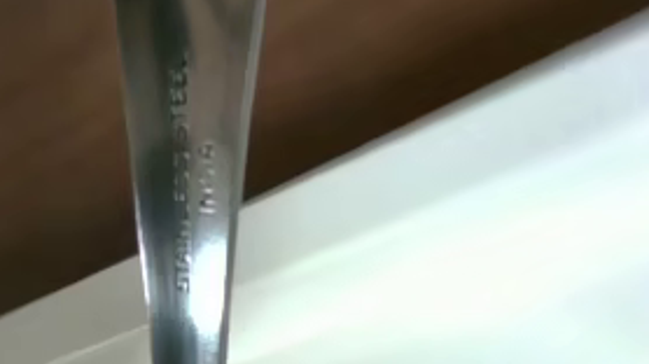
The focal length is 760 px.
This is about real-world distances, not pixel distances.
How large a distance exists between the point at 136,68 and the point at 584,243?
0.163 metres

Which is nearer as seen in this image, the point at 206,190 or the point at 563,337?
the point at 206,190

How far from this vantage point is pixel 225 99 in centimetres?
7.9

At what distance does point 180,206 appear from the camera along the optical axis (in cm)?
8.1

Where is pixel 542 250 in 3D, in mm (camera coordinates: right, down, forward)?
(57, 19, 215)

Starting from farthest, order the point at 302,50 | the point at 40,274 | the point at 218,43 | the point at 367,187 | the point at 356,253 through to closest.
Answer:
the point at 40,274, the point at 302,50, the point at 356,253, the point at 367,187, the point at 218,43

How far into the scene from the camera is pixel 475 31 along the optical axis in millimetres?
233

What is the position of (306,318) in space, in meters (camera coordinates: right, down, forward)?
(-0.006, 0.042, 0.234)

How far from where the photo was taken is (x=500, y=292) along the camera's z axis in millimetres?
217

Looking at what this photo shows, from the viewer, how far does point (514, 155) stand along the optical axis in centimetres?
17.6

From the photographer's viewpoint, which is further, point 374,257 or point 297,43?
point 297,43

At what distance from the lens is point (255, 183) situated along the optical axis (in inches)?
9.78

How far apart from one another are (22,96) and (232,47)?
240 mm

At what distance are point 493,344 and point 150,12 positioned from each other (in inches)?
6.49

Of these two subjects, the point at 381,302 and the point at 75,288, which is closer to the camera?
the point at 75,288

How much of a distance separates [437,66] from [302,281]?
0.245 ft

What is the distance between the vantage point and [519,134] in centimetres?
17.6

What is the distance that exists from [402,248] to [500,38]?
0.065 m

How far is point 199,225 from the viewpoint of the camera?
0.082 metres

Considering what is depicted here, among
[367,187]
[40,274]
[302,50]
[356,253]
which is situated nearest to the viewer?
[367,187]

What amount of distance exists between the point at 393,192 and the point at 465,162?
1.7cm

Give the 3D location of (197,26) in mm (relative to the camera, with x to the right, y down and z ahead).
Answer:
(-13, -16, 77)

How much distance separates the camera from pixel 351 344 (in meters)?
0.228
